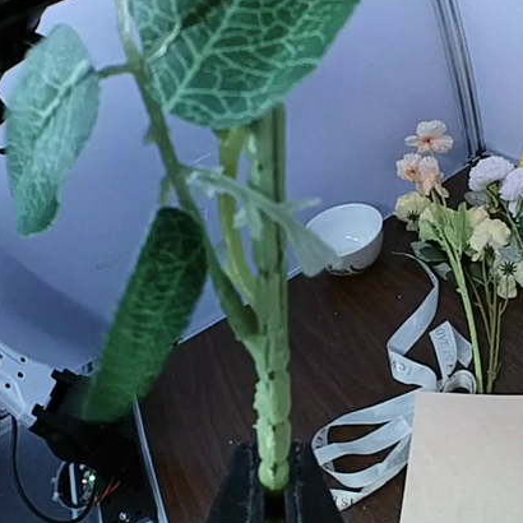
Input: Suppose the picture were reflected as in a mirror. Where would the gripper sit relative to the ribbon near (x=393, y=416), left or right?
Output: Right.
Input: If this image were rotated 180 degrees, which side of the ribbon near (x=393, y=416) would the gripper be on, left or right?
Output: Right.
